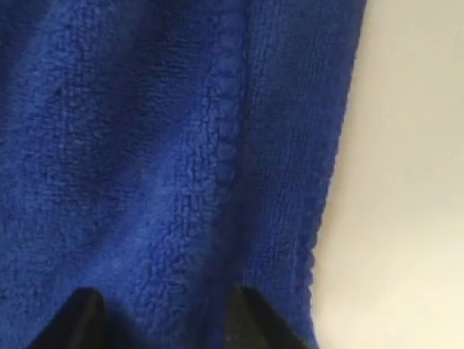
Query: how much further forward from the jaw tips to the blue towel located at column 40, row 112
Answer in cm. Tell me briefly.
Result: Roughly 2.2 centimeters.
Query: Teleop question: on the wrist feed, do I drive up or down to aim at the blue towel? Tell me briefly.
Result: Up, in its own frame.
Query: How far should you strafe to line up with the blue towel, in cm? Tell me briefly.
Result: Close to 2.8 centimeters left.
